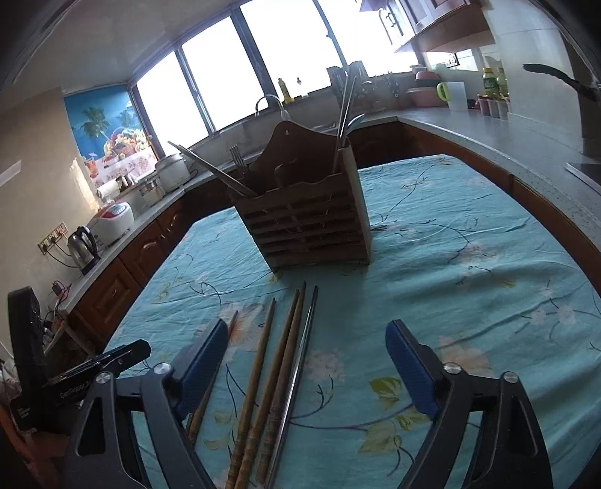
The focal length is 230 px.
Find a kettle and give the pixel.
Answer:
[84,245]

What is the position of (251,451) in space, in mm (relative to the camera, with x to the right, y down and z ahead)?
(-44, 158, 137)

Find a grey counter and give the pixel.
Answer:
(488, 135)

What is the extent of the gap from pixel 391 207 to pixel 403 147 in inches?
38.05

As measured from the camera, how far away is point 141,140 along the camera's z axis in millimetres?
1700

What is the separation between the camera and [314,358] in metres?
0.20

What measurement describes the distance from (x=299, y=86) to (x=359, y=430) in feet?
6.41

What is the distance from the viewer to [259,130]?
1.61m

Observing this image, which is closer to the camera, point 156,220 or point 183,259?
point 183,259

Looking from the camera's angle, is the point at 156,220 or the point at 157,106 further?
the point at 157,106

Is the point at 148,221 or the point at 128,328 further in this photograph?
the point at 148,221

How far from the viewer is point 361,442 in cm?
12.4

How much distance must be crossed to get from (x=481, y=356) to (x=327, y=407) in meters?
0.13

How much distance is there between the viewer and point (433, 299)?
7.88 inches

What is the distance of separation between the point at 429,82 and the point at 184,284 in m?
1.73

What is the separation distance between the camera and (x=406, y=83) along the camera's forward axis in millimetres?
1147

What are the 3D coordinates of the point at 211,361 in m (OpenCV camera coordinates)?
(-0.041, 0.045, 0.089)

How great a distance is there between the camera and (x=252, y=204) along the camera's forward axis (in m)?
0.27

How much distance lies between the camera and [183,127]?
5.872 feet

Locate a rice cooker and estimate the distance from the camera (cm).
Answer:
(112, 222), 94.4 cm
